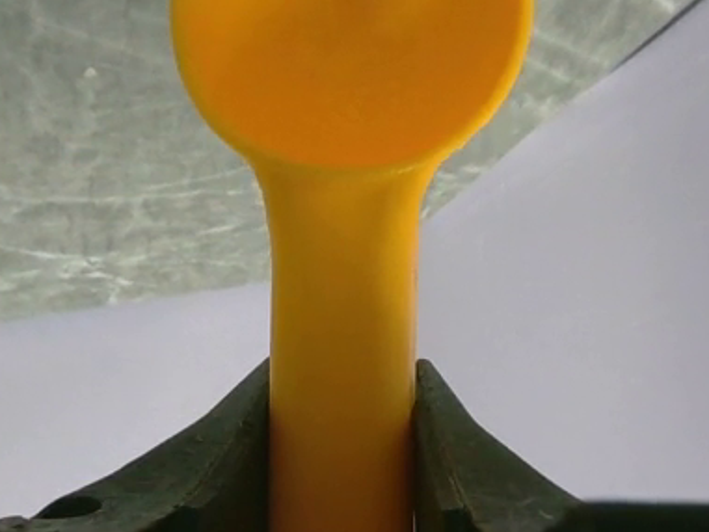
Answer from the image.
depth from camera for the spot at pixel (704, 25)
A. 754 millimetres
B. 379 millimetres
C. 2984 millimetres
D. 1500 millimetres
B
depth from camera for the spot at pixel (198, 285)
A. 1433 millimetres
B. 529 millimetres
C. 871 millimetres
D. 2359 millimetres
B
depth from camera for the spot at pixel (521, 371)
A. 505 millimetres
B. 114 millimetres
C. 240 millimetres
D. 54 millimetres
A
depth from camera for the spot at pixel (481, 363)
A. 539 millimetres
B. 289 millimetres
A
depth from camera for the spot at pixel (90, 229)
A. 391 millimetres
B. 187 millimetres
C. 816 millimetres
A
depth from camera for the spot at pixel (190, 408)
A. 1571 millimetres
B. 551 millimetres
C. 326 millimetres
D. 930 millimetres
B
